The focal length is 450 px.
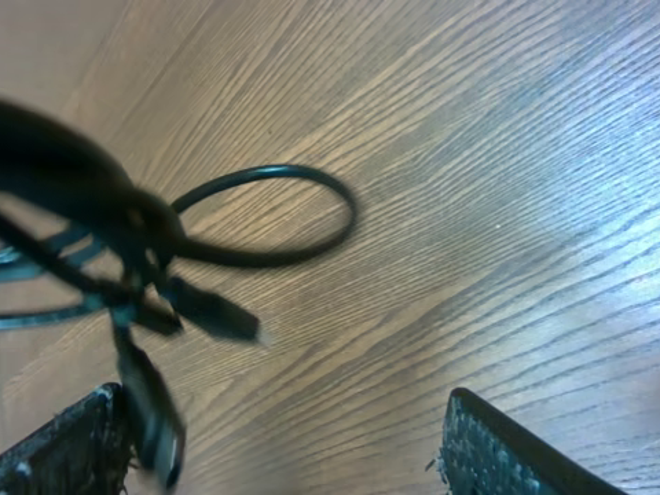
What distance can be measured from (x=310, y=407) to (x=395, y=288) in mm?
124

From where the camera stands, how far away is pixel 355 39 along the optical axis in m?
0.350

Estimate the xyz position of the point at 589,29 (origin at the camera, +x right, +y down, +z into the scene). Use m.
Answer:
(0.141, -0.119, 0.253)

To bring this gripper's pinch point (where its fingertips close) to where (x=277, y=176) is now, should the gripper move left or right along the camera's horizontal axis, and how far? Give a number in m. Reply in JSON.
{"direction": "left", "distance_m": 0.040}

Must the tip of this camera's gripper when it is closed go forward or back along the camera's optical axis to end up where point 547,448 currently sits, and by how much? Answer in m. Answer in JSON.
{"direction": "back", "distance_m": 0.024}

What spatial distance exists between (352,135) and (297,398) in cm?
21.5

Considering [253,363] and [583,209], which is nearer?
[583,209]

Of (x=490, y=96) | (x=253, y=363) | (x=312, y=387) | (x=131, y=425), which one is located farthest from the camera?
(x=253, y=363)

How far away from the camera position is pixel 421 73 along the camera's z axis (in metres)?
0.313

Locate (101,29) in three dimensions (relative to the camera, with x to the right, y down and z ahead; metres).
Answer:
(-0.333, -0.318, 0.620)

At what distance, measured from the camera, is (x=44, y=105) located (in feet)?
2.325

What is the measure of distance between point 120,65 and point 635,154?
60.8 centimetres

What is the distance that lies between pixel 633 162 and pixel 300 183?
227mm

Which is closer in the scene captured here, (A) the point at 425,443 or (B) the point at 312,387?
(A) the point at 425,443

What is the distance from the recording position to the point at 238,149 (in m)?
0.429

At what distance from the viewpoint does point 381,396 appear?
12.56 inches

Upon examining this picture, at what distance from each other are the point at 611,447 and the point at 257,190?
1.022ft

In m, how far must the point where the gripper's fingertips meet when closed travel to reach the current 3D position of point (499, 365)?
0.211

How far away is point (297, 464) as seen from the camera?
363 millimetres

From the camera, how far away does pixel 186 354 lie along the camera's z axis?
0.464 meters

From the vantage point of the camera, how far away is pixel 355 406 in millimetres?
332

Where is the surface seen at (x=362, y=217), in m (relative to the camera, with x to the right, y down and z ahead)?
(0.023, -0.022, 0.336)

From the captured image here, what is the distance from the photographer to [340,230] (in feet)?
1.143

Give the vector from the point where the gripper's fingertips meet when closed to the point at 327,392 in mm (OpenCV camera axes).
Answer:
(5, 78, 253)

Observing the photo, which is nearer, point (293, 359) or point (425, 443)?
point (425, 443)

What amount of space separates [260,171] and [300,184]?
0.053 metres

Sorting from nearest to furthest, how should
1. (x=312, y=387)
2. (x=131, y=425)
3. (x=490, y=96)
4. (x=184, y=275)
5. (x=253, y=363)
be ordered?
(x=131, y=425) < (x=490, y=96) < (x=312, y=387) < (x=253, y=363) < (x=184, y=275)
